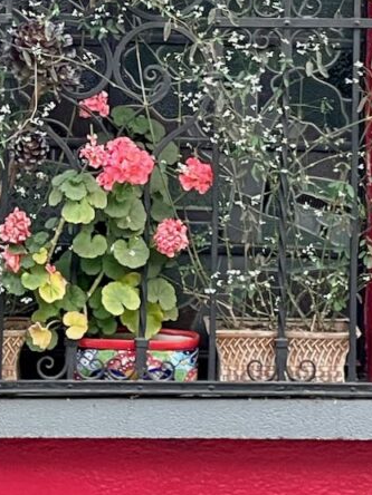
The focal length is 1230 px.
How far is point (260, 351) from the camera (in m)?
3.336
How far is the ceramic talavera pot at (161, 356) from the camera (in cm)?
333.6
